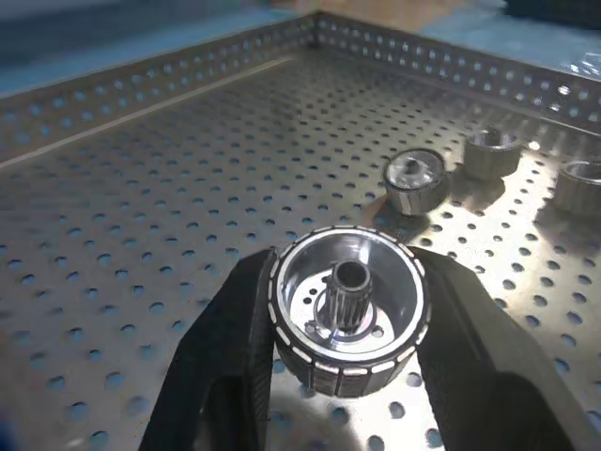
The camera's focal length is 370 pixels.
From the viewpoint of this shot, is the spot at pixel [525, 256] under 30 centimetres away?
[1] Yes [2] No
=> [1]
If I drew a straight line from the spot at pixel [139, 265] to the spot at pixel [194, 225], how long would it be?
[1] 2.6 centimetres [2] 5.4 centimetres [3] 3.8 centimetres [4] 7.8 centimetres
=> [3]
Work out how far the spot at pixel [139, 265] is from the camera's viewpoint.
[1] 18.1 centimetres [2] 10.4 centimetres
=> [1]
